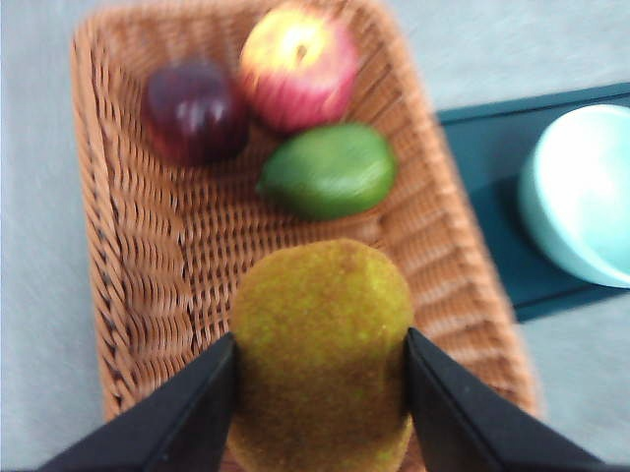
If you spun the picture half a turn, which of the green oval fruit at (329, 169) or the red apple would sit lower in the frame?
The red apple
Sweeping the yellow-brown fruit closer to the dark purple round fruit at (195, 109): fingers go on which side of the yellow-brown fruit, left or right, in the camera view?
Right
For the yellow-brown fruit and the red apple to be equally far from the camera by moving only the yellow-brown fruit, should the yellow-brown fruit go toward the camera or away from the camera?
Away from the camera
If you rotated this photo by 180 degrees, would the green oval fruit at (329, 169) be the lower of the two, compared with the red apple?
No
If the robot visits the dark purple round fruit at (195, 109) first and then the green oval fruit at (329, 169), which way does it travel between them, right or left?
Right
Scanning this photo from bottom to top, which of the yellow-brown fruit or the dark purple round fruit at (195, 109) do you reach last?
The dark purple round fruit
